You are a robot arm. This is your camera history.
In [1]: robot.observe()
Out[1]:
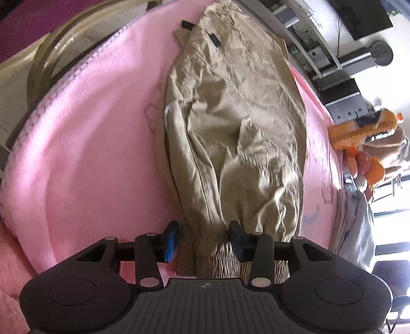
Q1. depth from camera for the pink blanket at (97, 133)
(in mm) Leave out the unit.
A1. 129

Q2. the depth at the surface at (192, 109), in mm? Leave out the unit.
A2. 175

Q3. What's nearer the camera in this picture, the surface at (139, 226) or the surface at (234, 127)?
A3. surface at (139, 226)

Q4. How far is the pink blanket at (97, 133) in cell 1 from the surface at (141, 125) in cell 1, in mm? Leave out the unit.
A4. 39

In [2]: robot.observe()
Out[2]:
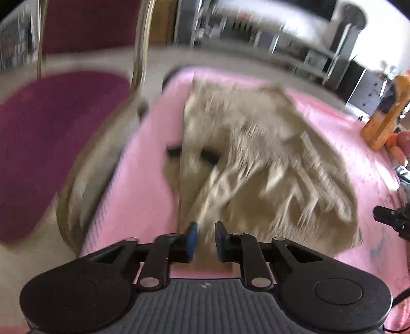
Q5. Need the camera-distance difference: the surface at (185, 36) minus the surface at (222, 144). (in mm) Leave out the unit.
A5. 1386

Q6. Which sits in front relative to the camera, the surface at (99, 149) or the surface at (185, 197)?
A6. surface at (185, 197)

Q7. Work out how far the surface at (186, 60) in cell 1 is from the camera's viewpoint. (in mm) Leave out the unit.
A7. 185

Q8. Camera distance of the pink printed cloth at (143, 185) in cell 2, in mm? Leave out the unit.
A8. 220

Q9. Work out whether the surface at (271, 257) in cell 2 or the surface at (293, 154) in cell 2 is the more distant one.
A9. surface at (293, 154) in cell 2

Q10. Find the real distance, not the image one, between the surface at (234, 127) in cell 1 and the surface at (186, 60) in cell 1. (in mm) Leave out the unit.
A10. 97

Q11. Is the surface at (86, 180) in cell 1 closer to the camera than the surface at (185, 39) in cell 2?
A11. yes

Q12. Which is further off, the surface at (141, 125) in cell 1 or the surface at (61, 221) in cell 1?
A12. surface at (141, 125) in cell 1

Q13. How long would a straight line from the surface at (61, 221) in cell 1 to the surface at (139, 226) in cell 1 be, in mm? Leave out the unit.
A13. 60

